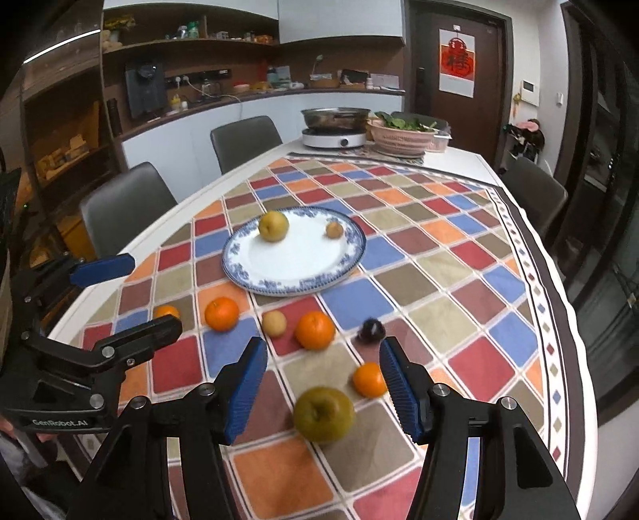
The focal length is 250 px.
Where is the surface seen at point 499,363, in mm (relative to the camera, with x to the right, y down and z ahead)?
(198, 98, 213)

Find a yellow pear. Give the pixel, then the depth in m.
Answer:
(274,226), 0.362 m

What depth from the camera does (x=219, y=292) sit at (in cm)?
31.3

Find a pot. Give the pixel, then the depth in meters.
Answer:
(335, 119), 0.709 meters

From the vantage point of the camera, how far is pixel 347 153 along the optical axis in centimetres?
78.0

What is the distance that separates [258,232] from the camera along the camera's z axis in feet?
1.33

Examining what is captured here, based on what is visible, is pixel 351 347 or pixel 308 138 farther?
pixel 308 138

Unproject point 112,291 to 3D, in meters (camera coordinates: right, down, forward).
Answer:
(-0.375, 0.028, 0.320)

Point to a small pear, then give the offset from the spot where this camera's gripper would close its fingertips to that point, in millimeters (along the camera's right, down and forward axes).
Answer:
(274, 323), offset (-52, 13, 120)

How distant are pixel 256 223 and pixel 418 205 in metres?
0.32

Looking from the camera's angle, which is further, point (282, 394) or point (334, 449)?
point (282, 394)

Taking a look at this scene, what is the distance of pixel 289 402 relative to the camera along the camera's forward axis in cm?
20.5

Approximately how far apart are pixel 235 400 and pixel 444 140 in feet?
3.56

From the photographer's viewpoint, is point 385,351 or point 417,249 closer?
point 385,351

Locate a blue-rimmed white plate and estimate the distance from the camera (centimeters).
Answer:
(296, 264), 34.4 centimeters

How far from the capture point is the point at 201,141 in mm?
1038

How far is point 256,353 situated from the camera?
10.1cm

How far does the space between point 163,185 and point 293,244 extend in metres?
0.77

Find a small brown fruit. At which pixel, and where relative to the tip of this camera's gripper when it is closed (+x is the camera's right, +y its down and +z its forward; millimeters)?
[334,230], offset (17, -106, 244)

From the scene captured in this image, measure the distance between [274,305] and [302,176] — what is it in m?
0.43

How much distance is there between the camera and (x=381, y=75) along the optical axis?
1.53m

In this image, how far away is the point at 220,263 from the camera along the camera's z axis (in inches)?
14.20

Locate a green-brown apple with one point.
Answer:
(324, 414)
